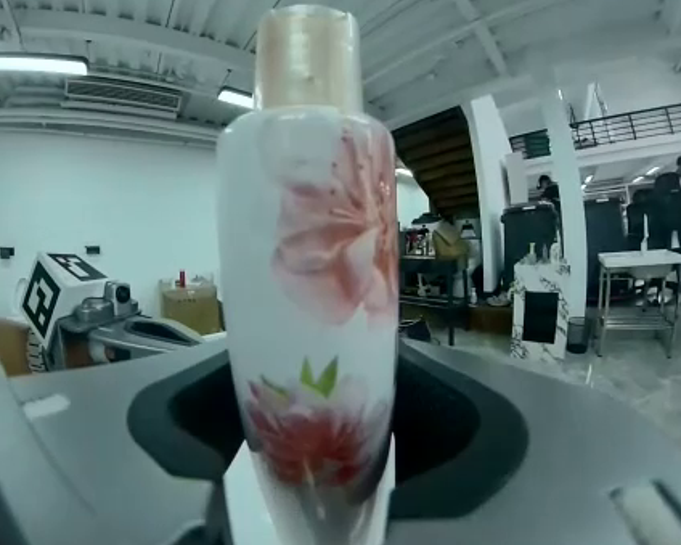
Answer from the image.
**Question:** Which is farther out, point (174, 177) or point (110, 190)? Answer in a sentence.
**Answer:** Point (174, 177) is farther.

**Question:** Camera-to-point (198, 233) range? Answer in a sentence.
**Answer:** It's about 3.08 m away.

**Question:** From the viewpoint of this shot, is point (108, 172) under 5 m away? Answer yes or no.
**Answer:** yes

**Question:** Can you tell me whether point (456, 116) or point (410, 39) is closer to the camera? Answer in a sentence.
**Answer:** Point (410, 39) is nearer the lens.

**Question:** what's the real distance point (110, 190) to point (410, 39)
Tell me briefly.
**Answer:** About 3.85 m, straight-line.

